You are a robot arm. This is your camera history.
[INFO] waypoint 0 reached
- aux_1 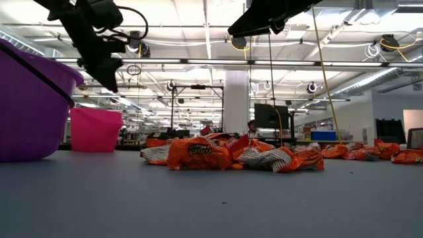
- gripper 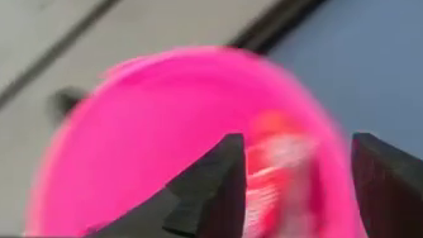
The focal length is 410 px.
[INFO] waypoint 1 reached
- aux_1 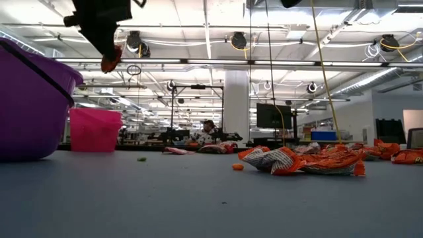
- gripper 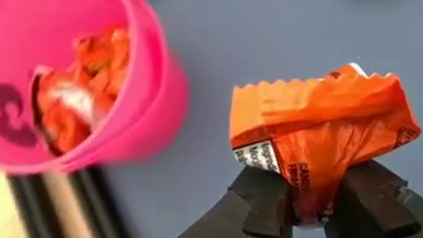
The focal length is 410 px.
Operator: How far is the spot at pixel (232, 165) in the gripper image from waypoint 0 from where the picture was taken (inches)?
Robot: 3.4 inches
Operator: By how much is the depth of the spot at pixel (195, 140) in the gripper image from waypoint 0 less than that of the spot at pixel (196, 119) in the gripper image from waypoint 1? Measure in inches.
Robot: 4.1 inches
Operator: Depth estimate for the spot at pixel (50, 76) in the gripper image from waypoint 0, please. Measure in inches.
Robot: 64.8 inches
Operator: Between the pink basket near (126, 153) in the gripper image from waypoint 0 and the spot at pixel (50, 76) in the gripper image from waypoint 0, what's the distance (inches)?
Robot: 60.0 inches
